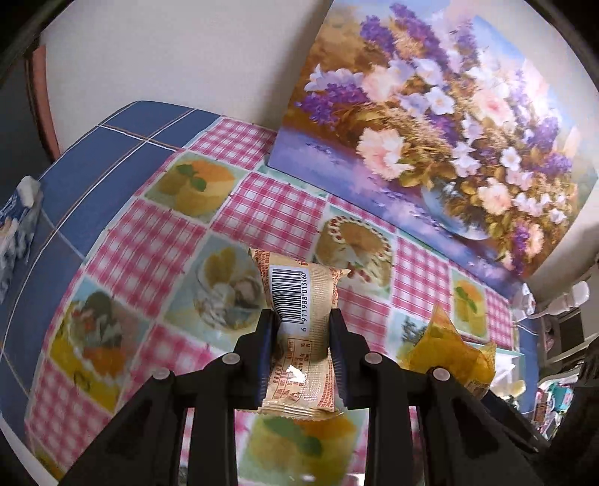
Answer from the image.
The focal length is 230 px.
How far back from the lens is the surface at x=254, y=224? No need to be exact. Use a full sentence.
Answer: The distance from the camera to the surface at x=254, y=224 is 280mm.
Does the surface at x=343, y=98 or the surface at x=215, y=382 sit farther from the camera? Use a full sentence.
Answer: Between the surface at x=343, y=98 and the surface at x=215, y=382, the one lying at greater depth is the surface at x=343, y=98.
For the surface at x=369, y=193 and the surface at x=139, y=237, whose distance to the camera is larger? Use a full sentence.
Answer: In this photo, of the surface at x=369, y=193 and the surface at x=139, y=237, the more distant one is the surface at x=369, y=193.
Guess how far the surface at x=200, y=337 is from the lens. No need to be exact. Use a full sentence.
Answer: Along the camera's viewing axis, the surface at x=200, y=337 is 200mm out.
